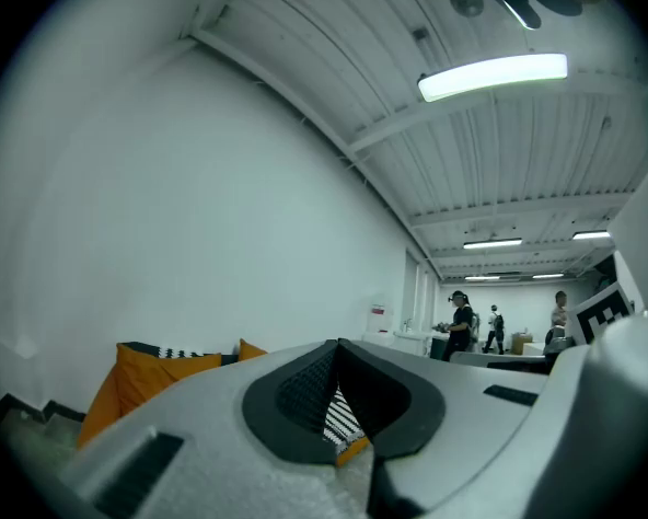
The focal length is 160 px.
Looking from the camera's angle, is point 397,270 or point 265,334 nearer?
point 265,334

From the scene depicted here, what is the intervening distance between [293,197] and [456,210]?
2689 millimetres

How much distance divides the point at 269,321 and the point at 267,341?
0.455ft

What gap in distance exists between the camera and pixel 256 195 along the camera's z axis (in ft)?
3.504

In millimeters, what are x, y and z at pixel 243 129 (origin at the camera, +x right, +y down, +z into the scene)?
(-605, -962, 985)

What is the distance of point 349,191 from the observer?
1.821 m

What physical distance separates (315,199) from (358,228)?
26.20 inches

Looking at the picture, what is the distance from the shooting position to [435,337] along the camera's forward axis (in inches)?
94.11

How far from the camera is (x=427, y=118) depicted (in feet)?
3.432

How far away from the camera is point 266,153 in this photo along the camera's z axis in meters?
1.124

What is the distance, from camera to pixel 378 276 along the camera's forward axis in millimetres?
2121

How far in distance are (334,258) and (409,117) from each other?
1.496 meters

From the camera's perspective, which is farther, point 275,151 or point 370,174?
point 370,174

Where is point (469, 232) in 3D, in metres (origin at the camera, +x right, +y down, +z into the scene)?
(2.959, -0.552, 2.708)

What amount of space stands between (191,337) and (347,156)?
210.8 centimetres

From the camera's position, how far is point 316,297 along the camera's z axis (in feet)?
4.519

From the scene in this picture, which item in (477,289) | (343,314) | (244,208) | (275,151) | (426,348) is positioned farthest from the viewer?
(477,289)

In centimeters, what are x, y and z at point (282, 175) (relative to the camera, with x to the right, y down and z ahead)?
(-32.9, -66.6, 122.3)

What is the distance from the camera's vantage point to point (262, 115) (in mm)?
1085

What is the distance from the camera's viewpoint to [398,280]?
2579mm

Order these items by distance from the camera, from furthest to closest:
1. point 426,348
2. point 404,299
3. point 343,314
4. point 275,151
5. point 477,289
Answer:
1. point 477,289
2. point 404,299
3. point 426,348
4. point 343,314
5. point 275,151

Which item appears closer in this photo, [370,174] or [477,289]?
[370,174]

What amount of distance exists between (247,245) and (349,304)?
1.148 meters
